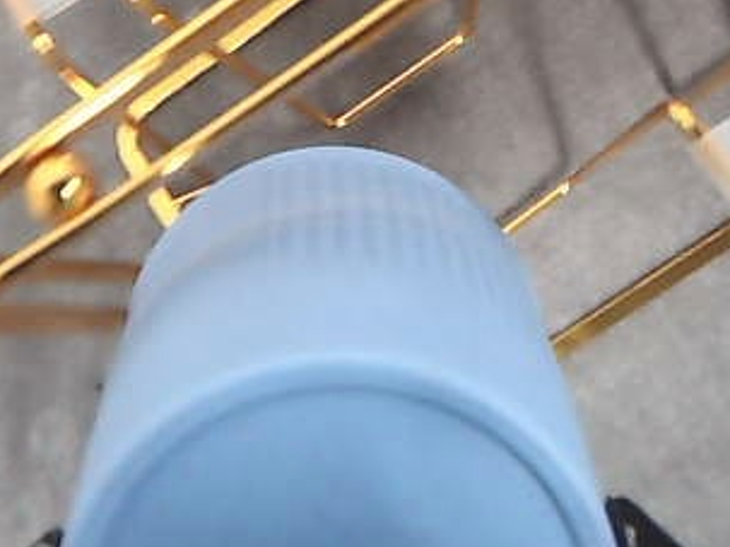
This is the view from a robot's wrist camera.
How far into the scene is the point at (584,145), counting from the camera?
(A) 31 centimetres (B) 14 centimetres
=> (A)
How far into the scene is the point at (68,119), counting from the camera?
(A) 21 centimetres (B) 30 centimetres (C) 15 centimetres (D) 42 centimetres
=> (C)
How far into the scene is the point at (658,295), counting from the camera?
(A) 14 centimetres (B) 31 centimetres
=> (B)
How far into the scene is the point at (507,128), counting from the camera?
(A) 55 centimetres (B) 18 centimetres (C) 10 centimetres (D) 31 centimetres
=> (D)
How far into the scene is the point at (673,444), counting from the camera?
(A) 30 centimetres (B) 7 centimetres (C) 19 centimetres (D) 12 centimetres
=> (A)
How far into the scene is the point at (230,263), counting from the camera?
(A) 12 centimetres (B) 9 centimetres (C) 17 centimetres
=> (A)
Camera distance of the point at (97,234)?
(A) 32 centimetres (B) 56 centimetres
=> (A)
